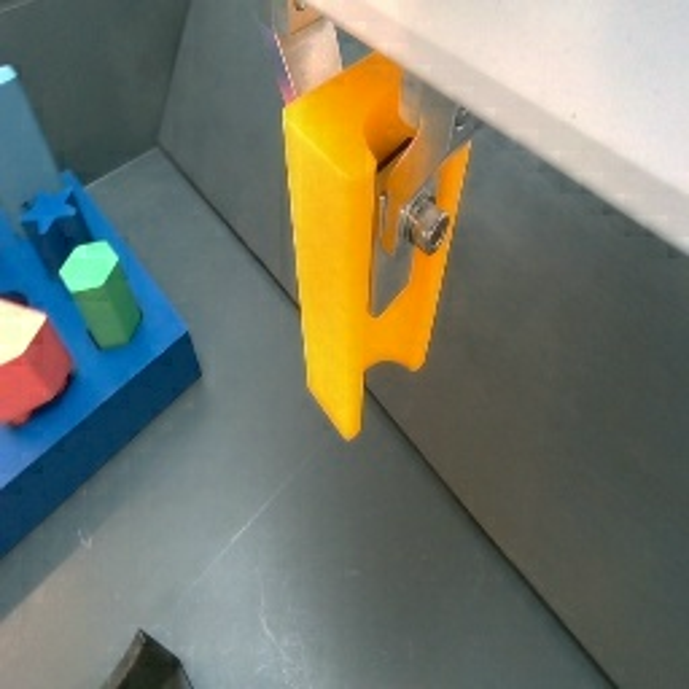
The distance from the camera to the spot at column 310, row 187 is 11.9 cm.
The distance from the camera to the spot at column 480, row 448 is 32.1 cm.
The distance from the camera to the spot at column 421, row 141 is 10.9 cm.
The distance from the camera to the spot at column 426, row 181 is 11.5 cm.
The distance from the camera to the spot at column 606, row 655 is 27.6 cm.
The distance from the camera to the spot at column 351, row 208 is 11.1 cm.
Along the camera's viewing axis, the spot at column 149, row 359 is 33.2 cm out.
